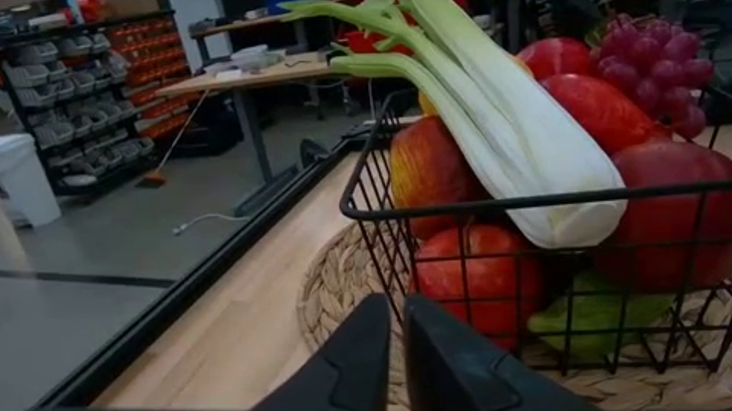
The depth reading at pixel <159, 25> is 463.5 centimeters.
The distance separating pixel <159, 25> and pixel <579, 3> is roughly 490.7 centimeters.
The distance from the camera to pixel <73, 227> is 332.9 centimeters.
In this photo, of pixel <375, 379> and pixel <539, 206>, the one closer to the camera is pixel <375, 379>.
